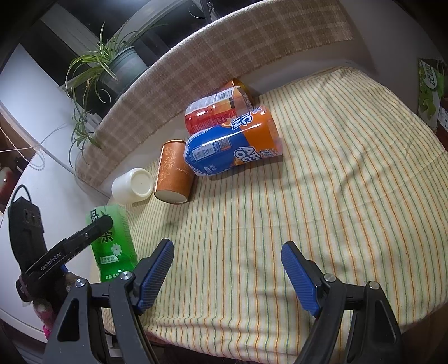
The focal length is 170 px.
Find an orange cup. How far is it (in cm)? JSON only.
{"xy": [175, 173], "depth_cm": 24.3}
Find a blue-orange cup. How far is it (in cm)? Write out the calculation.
Pixel: (232, 145)
Edges: (223, 124), (238, 165)
Span in pixels = √((238 − 223)² + (165 − 124)²) = 44 px
Actual span ≈ 5.6 cm
Depth = focal length × actual span ÷ span in pixels = 170 × 5.6 ÷ 44 = 21.6 cm
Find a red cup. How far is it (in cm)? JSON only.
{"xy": [215, 112], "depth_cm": 23.5}
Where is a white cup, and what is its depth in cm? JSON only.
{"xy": [132, 185], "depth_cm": 31.1}
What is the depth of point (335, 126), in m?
0.181
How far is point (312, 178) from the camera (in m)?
0.171
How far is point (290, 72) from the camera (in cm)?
27.5
